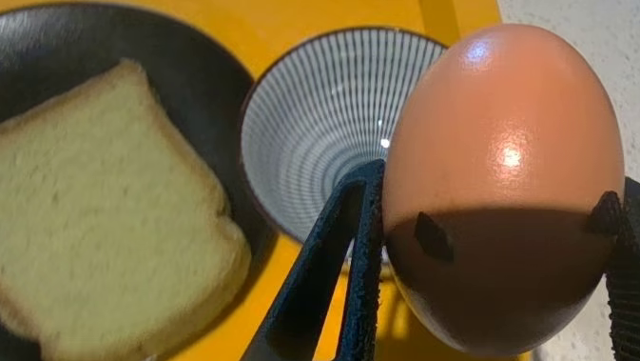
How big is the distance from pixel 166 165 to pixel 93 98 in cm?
5.2

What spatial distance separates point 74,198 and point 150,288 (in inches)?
2.37

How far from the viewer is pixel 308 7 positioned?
1.236ft

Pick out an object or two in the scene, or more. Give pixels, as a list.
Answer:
- egg (502, 180)

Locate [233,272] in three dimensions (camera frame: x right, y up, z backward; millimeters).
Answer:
(-36, -40, -275)

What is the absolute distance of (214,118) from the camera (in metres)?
0.319

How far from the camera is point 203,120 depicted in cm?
32.0

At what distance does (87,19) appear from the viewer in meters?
0.352

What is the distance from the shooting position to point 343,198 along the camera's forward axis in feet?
0.382

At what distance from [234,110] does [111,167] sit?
0.202 ft

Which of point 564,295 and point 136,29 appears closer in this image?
point 564,295

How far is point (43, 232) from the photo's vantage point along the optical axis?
295 millimetres

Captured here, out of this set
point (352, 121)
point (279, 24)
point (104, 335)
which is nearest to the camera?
point (104, 335)

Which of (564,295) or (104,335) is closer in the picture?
(564,295)

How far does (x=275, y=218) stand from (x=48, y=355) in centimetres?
10.5

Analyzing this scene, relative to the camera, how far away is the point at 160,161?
306 mm

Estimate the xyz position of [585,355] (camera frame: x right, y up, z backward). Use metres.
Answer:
(0.128, -0.085, -0.278)

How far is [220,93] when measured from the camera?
1.070 ft
